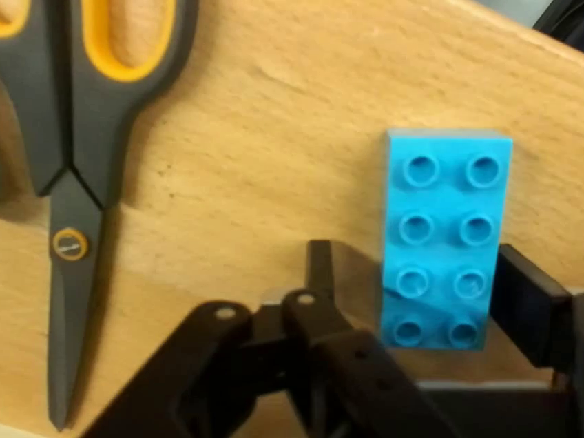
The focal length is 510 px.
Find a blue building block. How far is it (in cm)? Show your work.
Pixel: (448, 162)
Endpoints: (383, 236), (498, 241)
Size in pixels = sqrt((498 - 383)**2 + (241 - 236)**2) = 115 px
Actual size ~ 3.3 cm
Distance from the camera = focal length * actual size / size in pixels = 510 * 3.3 / 115 = 14.6 cm
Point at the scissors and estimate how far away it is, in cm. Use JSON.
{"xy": [81, 94], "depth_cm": 14.5}
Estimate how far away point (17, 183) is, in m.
0.167
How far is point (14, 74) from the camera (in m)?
0.142
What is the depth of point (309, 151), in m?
0.158
